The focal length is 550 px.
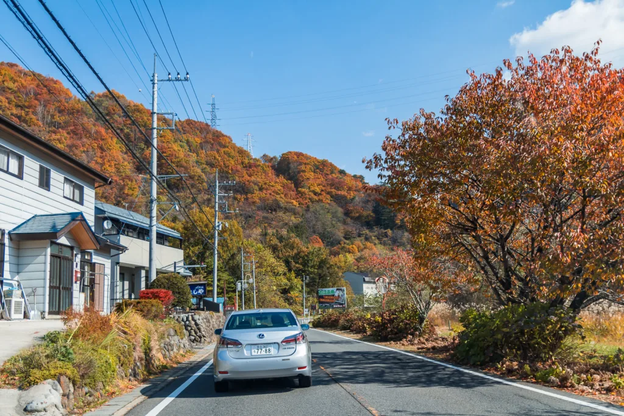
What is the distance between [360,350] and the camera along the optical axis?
18.8m

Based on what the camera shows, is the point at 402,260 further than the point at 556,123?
Yes

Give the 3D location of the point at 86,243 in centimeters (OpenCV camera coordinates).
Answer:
(-899, 143, 2203)

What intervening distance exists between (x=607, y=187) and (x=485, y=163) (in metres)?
2.36

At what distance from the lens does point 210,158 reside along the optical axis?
4431 centimetres

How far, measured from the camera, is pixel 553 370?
10211mm

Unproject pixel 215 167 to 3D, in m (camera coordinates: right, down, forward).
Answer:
(-8.23, -3.43, 47.16)

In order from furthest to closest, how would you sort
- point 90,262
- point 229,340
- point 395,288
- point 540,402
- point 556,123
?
1. point 395,288
2. point 90,262
3. point 556,123
4. point 229,340
5. point 540,402

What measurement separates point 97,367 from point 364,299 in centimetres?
3510

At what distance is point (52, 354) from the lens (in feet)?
28.3

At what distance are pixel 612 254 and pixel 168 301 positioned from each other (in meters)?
16.5

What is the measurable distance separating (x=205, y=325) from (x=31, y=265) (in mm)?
8283

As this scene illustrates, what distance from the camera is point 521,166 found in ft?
36.0

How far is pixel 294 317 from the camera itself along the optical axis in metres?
10.4

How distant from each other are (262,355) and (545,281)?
22.3ft

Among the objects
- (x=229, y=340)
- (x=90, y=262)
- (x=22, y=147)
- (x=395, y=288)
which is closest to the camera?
(x=229, y=340)

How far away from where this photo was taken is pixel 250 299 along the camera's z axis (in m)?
71.1

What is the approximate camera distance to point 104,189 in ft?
180

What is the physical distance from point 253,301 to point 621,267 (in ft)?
204

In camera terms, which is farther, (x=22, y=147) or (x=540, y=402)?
(x=22, y=147)

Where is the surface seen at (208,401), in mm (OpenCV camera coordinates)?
(-1646, 3069, 8766)

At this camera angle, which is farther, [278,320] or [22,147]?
[22,147]

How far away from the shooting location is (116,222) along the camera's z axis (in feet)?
110
